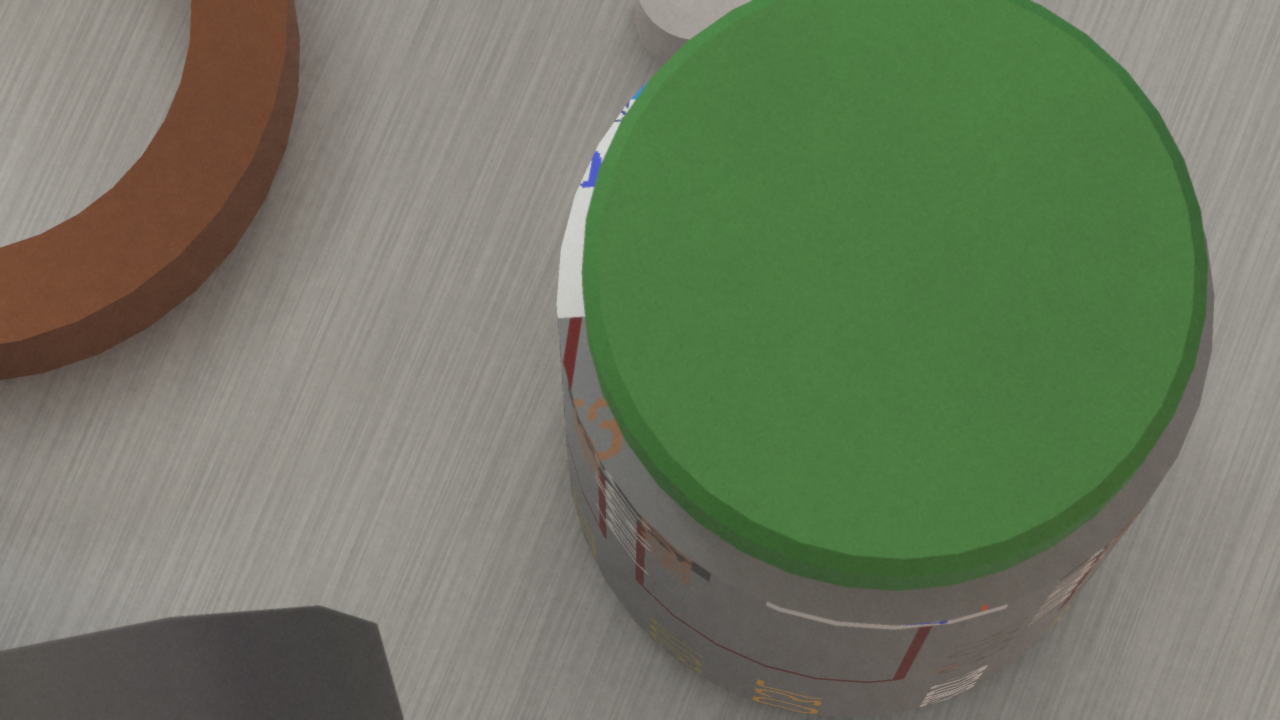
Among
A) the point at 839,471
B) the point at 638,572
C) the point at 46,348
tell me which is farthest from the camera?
the point at 46,348

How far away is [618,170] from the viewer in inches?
19.61

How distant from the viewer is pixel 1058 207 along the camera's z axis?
0.497 metres

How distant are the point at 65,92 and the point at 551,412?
9.5 centimetres

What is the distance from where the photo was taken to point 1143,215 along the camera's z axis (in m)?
0.497

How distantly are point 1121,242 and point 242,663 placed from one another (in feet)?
0.465

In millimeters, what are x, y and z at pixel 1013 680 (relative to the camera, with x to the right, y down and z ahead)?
(58, 50, 609)

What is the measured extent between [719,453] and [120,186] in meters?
0.147

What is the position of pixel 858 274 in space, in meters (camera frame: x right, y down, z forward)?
(0.028, -0.011, 0.495)

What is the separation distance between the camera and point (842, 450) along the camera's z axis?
490 millimetres

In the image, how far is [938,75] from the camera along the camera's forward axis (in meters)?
0.501

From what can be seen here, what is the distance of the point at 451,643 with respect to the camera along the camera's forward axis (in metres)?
0.610

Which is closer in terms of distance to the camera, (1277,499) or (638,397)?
(638,397)

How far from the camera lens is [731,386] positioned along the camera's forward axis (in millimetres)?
492

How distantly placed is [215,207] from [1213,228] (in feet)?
0.522

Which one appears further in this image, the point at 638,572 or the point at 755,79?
the point at 638,572

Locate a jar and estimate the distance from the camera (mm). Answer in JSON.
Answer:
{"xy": [876, 342], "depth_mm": 493}

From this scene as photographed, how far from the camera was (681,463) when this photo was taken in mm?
490
